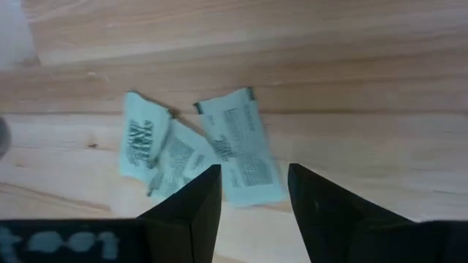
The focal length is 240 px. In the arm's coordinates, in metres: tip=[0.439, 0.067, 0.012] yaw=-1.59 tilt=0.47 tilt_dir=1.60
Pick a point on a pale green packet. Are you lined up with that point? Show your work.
Pale green packet: at (147, 116)
Spot straight below the gripper: (266, 164)
Offset right in the image ≈ -0.070 m
Offset up in the image ≈ 0.019 m
Image right, in the arm's axes = (cos(yaw), sin(yaw)) = (cos(-1.59), sin(-1.59)) = (-0.019, -1.000)
Image up, in the arm's axes = (-sin(yaw), cos(yaw)) = (1.000, -0.019)
Move = offset right × image right + offset up × image up = -0.070 × (-0.019, -1.000) + 0.019 × (1.000, -0.019) = (0.020, 0.070) m
Goal = tip + move = (0.439, 0.067) + (0.020, 0.070) = (0.459, 0.137) m
Distance to move = √(0.020² + 0.070²) = 0.073 m
Lined up (within 0.02 m)? 0.073 ≥ 0.02, so no
